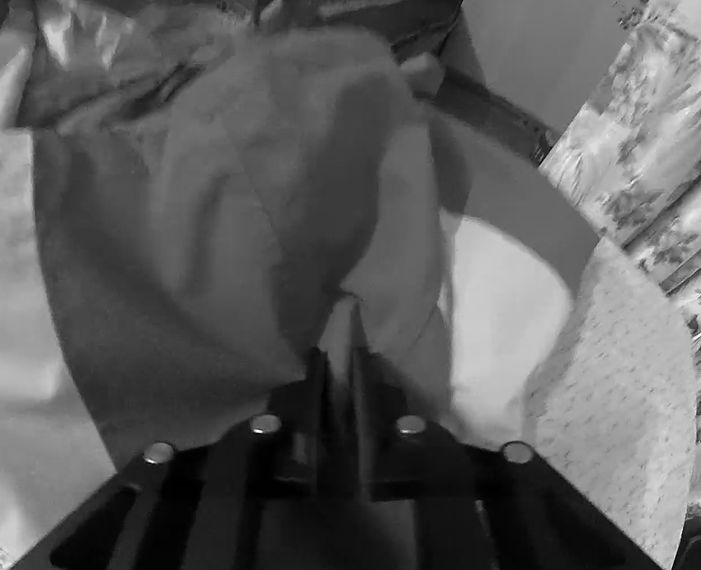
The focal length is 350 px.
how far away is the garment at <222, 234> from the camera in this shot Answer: 13.5 cm
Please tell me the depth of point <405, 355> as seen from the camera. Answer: 12.6 cm
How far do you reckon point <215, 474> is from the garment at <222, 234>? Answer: 9.9 cm
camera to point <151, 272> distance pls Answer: 13.5 cm
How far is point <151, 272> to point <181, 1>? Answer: 156.1 cm
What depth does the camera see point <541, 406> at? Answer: 17.5 cm
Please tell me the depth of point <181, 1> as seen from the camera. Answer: 96.5 cm
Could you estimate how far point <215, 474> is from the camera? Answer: 6.0 cm
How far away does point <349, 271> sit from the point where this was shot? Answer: 14.3 cm
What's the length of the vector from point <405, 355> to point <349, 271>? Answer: 4.2 cm
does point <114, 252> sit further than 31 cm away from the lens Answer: No
